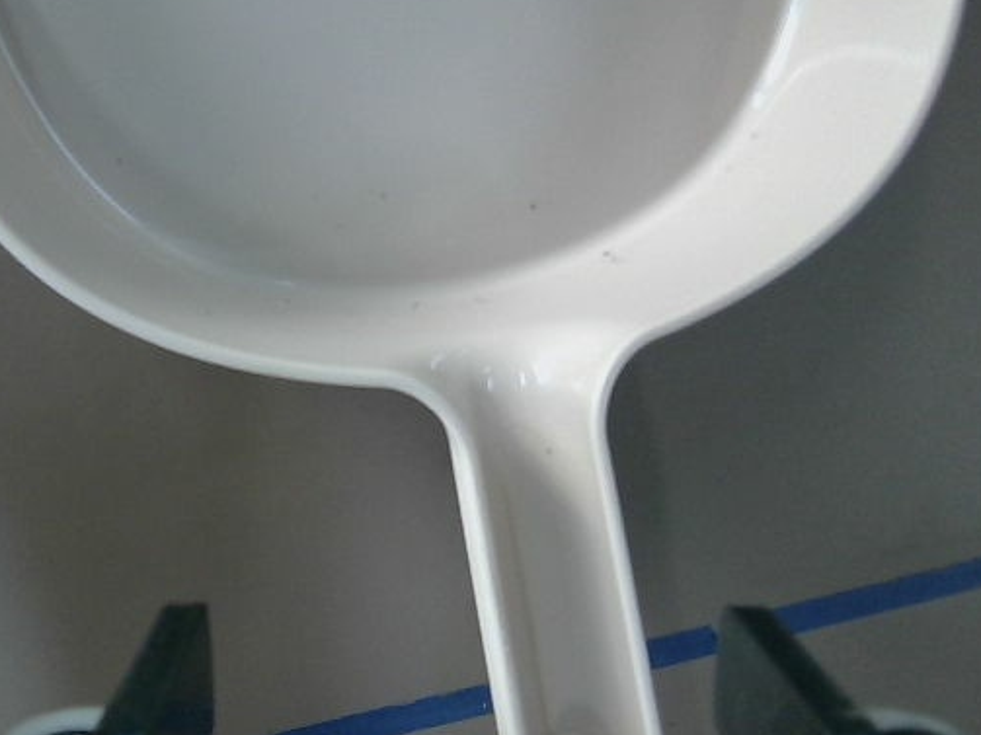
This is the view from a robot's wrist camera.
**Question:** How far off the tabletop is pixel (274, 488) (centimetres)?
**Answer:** Its height is 0.0 cm.

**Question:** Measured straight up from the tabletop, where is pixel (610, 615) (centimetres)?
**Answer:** Its height is 7.3 cm.

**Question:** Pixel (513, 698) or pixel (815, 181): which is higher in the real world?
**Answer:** It's pixel (513, 698).

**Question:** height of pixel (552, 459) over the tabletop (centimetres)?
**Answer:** It's 6.1 cm up.

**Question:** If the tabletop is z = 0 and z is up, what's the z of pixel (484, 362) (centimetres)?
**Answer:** It's 4.8 cm up.

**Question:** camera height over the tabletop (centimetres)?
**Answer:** The camera is at 23.3 cm.

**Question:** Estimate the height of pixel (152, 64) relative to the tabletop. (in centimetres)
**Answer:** Its height is 0.0 cm.

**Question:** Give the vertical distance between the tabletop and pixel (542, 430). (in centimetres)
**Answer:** Its height is 5.8 cm.

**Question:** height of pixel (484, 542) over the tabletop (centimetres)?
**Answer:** It's 6.3 cm up.

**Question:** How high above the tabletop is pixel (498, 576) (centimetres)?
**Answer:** Its height is 6.5 cm.

